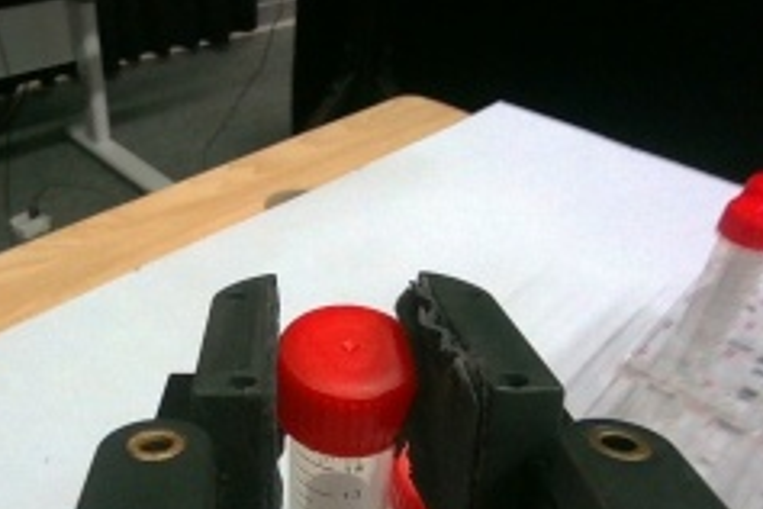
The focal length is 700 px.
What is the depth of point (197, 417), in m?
0.076
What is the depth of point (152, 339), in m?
0.365
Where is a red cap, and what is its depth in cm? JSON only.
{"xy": [349, 381], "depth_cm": 9.0}
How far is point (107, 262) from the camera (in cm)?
45.1
